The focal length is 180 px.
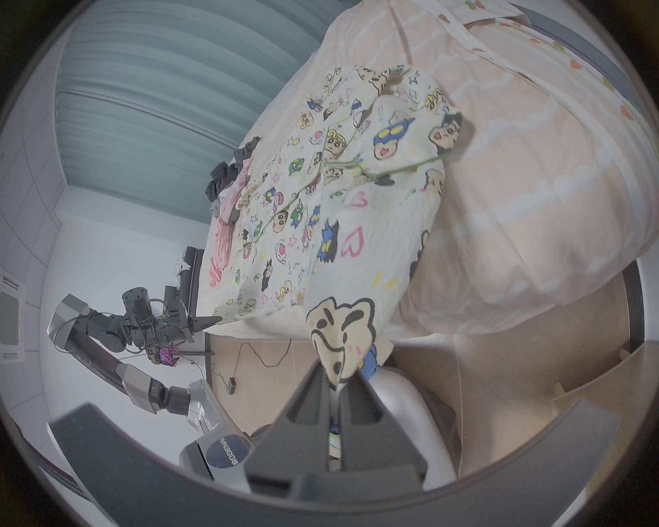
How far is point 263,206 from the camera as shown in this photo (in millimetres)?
429

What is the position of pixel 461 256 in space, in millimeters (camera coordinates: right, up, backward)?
(112, 6, -129)

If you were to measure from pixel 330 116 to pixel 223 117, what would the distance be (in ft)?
5.36

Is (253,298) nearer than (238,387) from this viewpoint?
Yes

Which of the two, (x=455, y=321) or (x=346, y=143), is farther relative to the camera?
(x=346, y=143)

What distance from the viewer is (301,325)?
281mm

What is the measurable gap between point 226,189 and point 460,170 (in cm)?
81.1

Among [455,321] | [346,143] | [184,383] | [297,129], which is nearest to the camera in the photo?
[455,321]

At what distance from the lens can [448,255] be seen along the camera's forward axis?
0.14 metres

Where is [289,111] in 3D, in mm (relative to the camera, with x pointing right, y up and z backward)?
(-149, 562, -520)

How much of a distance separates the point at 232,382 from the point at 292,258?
5.980ft

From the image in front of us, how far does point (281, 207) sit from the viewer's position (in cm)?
35.0

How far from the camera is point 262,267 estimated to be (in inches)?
14.54

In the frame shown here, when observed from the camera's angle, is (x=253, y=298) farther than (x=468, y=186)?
Yes

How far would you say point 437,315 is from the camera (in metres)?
0.16

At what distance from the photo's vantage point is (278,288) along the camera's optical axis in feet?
1.03

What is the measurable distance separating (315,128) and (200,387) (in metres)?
0.74

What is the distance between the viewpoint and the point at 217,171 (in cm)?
71.5

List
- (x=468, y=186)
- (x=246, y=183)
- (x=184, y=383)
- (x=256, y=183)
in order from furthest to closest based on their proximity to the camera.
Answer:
(x=184, y=383) > (x=246, y=183) > (x=256, y=183) > (x=468, y=186)

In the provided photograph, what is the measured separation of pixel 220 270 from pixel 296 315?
540mm

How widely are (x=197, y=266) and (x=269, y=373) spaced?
2.06 meters

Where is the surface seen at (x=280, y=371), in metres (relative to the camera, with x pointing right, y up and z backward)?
(-0.306, -0.666, -0.979)

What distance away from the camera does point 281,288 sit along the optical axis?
307mm
